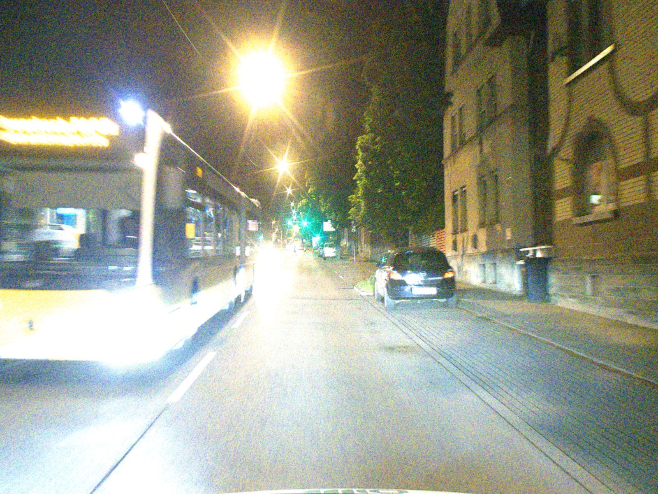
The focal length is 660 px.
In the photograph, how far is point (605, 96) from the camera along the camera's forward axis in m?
13.3

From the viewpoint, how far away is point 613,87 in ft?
42.6

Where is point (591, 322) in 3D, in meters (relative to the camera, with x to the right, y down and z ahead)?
(4.82, 1.33, 12.27)

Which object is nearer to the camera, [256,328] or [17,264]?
[17,264]

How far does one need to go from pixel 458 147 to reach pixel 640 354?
1765cm

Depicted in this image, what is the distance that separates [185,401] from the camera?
667cm

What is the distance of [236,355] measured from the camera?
9.47 metres

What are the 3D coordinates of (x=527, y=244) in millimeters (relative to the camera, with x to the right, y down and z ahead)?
(5660, -69, 19040)

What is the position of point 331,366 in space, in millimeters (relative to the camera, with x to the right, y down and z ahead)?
(27, 1495, 8747)

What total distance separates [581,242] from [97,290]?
35.7ft

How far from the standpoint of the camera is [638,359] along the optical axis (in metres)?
8.58

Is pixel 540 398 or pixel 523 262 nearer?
pixel 540 398

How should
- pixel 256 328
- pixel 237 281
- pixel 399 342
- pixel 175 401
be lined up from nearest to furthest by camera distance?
pixel 175 401 → pixel 399 342 → pixel 256 328 → pixel 237 281

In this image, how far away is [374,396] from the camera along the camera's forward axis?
711cm

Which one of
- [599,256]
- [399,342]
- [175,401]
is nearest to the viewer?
[175,401]

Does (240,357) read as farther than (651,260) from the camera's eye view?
No

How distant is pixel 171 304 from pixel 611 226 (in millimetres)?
9265

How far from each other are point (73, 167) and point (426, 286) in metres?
9.79

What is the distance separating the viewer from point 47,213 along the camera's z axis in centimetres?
768

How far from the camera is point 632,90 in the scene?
1224 cm

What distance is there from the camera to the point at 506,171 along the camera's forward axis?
19731 mm

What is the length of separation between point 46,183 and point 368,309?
9844 mm

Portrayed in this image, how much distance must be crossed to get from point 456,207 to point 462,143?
2597 mm
